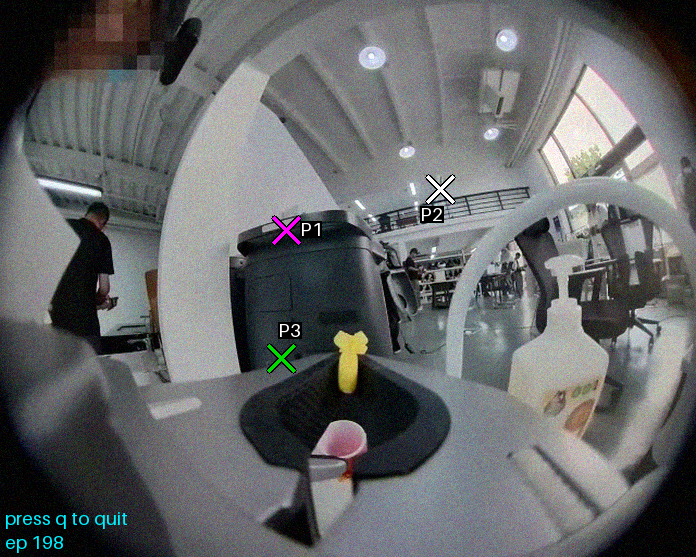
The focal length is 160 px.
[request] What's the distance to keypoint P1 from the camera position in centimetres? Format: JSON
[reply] {"estimate_cm": 47.5}
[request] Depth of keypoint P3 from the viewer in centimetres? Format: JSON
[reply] {"estimate_cm": 49.0}
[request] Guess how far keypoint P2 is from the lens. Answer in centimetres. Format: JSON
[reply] {"estimate_cm": 499.1}
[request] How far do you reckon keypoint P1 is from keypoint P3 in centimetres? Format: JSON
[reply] {"estimate_cm": 42.2}
